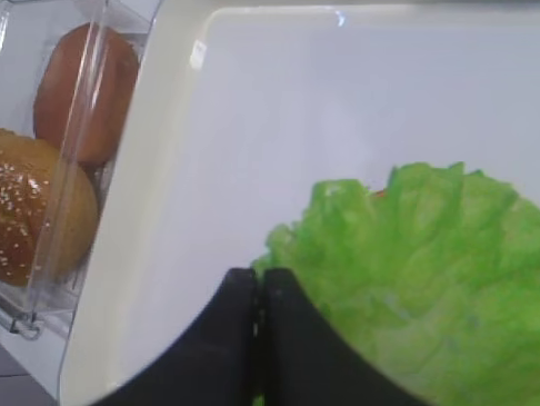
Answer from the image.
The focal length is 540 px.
the spot at (62,40) vs the spot at (367,116) farther: The spot at (62,40)
camera depth of the spot at (305,26): 10.2 inches
nearer of the spot at (121,297) and the spot at (319,98): The spot at (319,98)
camera proximity the spot at (292,164) vs the spot at (237,276): The spot at (237,276)
the spot at (305,26) distance from the spot at (62,40): 7.4 inches
